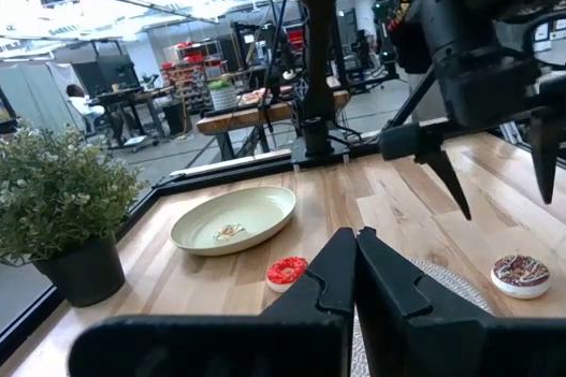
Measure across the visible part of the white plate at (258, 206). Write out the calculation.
Real span ≈ 19.2 cm
Opposite edges: (172, 239), (294, 204)
Span in pixels = √((294 − 172)² + (239 − 204)²) = 127 px
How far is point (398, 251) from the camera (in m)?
0.420
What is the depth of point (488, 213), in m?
0.455
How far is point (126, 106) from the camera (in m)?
4.088
